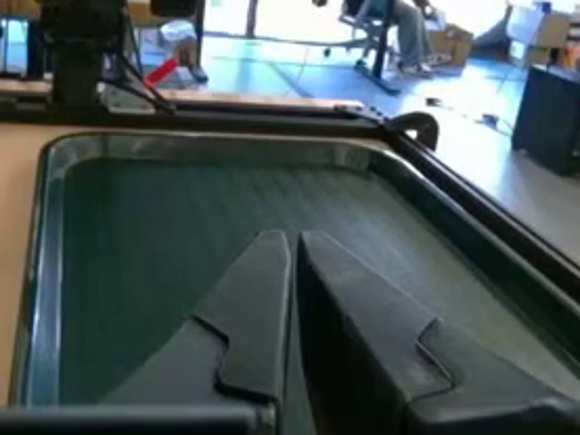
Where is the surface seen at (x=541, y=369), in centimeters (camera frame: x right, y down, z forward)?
(15.1, 9.1, 43.4)

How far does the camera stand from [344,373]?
0.271 ft

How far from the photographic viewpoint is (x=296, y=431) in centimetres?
34.9

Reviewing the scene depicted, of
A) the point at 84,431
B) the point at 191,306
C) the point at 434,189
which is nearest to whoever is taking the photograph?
the point at 84,431

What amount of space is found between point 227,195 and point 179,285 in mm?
157

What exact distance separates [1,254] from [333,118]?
53.7 cm

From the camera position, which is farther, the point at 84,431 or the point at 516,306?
the point at 516,306

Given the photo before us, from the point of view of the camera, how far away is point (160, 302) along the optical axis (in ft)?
1.46

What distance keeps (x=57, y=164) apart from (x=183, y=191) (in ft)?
0.39

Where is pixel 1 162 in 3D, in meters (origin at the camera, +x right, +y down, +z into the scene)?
(-0.271, -0.052, 0.616)

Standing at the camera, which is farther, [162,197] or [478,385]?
[162,197]

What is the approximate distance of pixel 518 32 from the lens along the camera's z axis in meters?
3.24

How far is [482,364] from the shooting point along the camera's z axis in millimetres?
69

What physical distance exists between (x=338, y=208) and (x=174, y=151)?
0.20 meters

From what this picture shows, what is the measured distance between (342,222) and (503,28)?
122.22 inches

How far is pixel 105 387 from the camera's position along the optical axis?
0.37m

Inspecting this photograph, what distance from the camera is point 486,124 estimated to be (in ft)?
10.05

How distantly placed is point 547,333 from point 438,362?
433 mm

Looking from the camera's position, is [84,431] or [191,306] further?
[191,306]

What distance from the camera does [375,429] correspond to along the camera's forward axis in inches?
2.89

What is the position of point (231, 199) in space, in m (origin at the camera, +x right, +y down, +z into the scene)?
(-0.053, -0.017, 0.606)

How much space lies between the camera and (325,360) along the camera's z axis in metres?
0.09

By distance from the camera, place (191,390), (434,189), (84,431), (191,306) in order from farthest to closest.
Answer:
(434,189)
(191,306)
(191,390)
(84,431)
